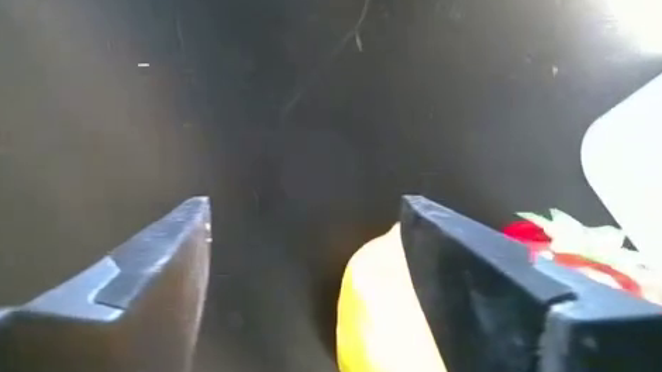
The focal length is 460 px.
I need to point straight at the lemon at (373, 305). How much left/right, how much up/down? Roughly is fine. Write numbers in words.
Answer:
Right: three centimetres; down: six centimetres.
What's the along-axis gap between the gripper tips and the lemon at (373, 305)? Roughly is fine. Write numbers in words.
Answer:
Four centimetres.
